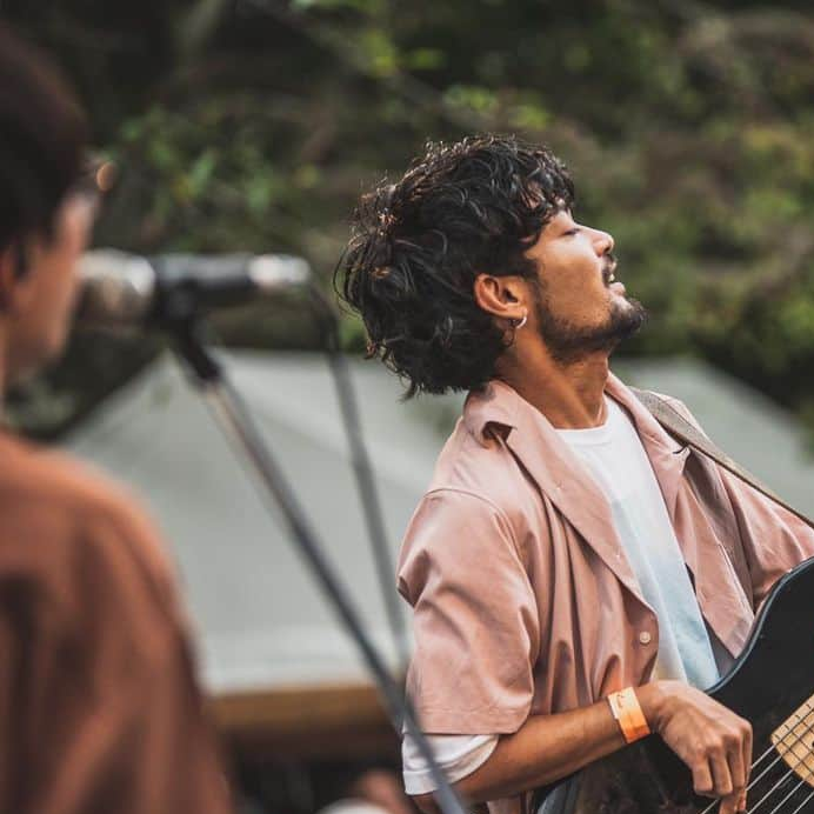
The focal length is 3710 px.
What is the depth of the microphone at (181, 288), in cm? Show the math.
Edges: (79, 276), (313, 282)
True size across the line of sight ≈ 30.8 cm
Apparent size = √((313 − 79)² + (282 − 276)²) = 234 px
Distance from the camera = focal length × true size / apparent size = 3710 × 30.8 / 234 = 488.3 cm
